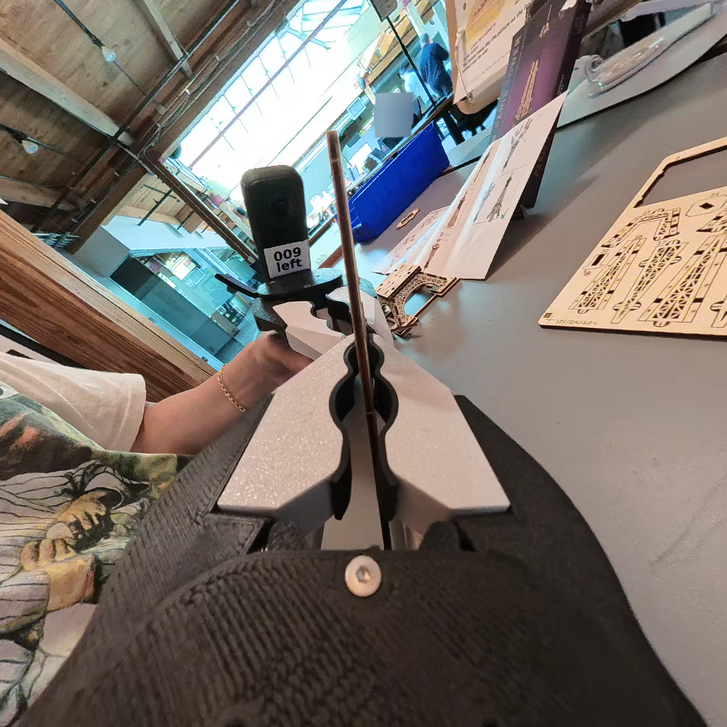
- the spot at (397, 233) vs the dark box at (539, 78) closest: dark box at (539, 78)
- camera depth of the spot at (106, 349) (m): 0.892
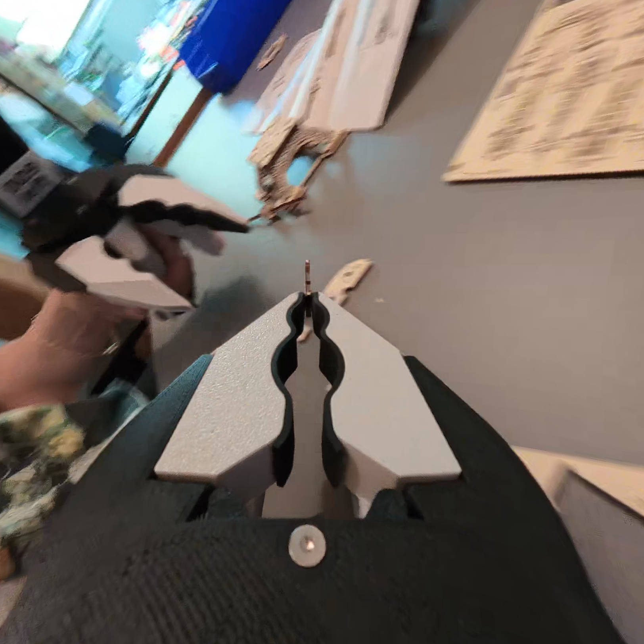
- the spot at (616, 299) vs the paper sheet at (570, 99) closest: spot at (616, 299)
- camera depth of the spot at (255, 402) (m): 0.078
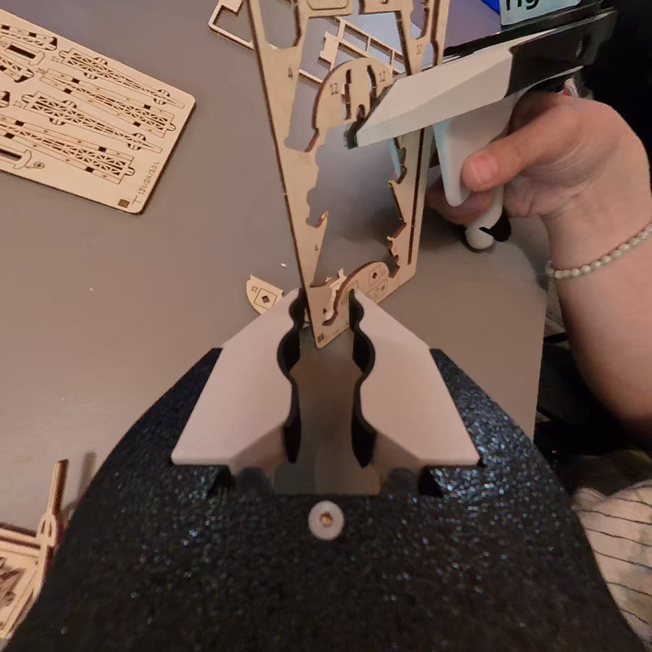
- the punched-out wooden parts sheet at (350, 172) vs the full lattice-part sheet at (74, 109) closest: full lattice-part sheet
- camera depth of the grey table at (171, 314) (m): 0.139
